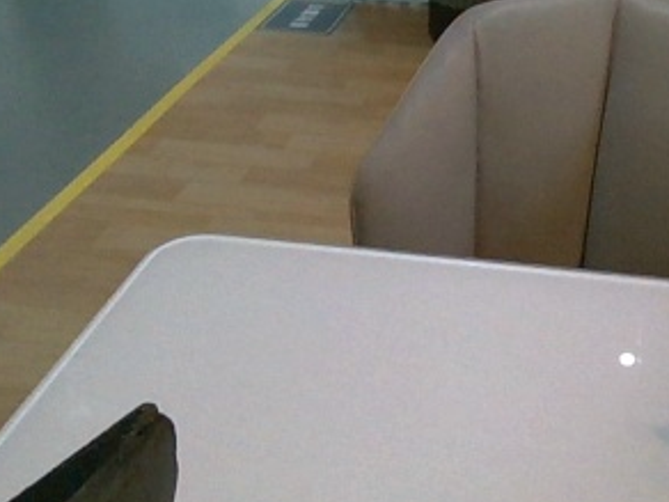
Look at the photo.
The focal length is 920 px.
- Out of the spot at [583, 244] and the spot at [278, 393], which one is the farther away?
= spot at [583, 244]
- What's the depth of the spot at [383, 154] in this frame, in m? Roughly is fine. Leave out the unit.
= 0.85
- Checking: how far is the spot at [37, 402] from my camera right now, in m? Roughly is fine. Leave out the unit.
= 0.67
